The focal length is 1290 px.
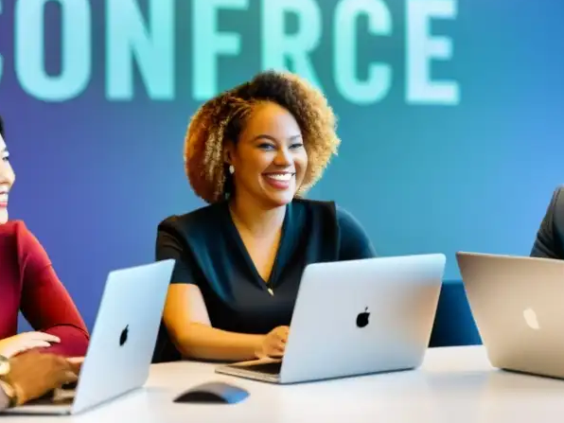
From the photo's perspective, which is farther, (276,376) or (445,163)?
(445,163)

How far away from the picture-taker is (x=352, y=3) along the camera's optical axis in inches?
224

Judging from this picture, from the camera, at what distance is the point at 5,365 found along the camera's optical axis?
251cm

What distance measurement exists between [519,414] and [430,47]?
362cm

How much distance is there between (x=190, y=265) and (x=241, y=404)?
0.94 meters

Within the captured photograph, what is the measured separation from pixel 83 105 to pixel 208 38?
1.98ft

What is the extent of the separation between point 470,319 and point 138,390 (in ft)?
3.90

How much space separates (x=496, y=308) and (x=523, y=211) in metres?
3.26

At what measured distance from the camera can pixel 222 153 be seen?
3.64 m

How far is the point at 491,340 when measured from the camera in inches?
115

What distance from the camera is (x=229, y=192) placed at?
3.68m

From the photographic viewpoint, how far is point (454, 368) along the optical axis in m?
2.98

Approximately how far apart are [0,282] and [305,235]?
2.71 feet

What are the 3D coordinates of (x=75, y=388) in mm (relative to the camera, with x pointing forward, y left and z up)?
(2644, 420, -359)

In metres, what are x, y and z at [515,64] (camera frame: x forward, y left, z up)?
(5.99, -1.09, 0.68)

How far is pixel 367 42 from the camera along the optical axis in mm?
5712

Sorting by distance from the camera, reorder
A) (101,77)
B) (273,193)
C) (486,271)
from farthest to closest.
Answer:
(101,77) > (273,193) > (486,271)

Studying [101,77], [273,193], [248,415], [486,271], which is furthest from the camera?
[101,77]

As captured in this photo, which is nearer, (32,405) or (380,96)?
(32,405)

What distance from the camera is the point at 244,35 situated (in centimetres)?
551

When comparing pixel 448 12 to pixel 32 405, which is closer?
pixel 32 405

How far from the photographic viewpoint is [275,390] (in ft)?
8.80

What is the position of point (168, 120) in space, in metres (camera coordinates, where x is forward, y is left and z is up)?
(5.43, 0.48, 0.38)
